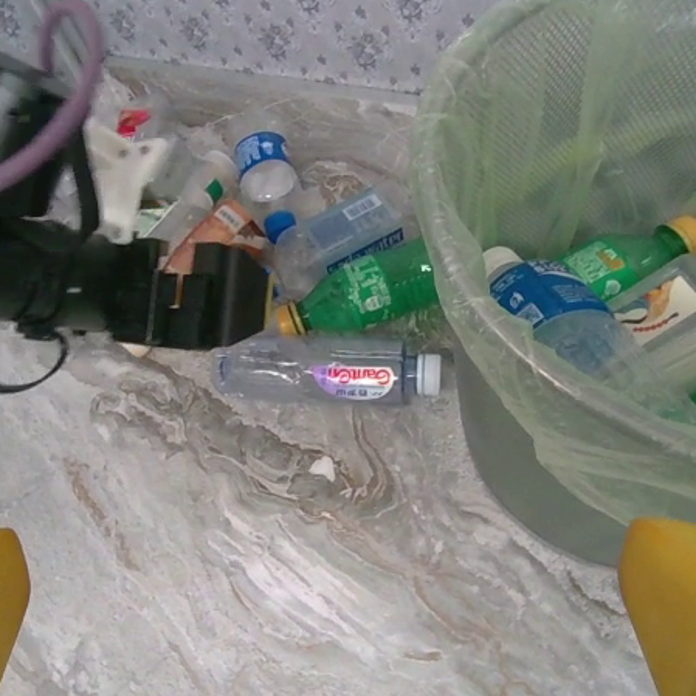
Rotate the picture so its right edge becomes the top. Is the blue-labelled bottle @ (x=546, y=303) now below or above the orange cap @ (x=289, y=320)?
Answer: above
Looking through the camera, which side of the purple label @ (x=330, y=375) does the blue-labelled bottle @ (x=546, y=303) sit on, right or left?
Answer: right
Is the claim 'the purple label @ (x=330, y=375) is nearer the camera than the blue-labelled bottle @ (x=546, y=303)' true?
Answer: no
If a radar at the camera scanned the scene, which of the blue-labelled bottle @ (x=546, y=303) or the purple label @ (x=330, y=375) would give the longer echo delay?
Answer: the purple label
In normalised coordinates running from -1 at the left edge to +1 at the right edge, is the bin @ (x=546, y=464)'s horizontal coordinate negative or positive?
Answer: positive
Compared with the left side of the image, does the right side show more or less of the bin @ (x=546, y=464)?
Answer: more
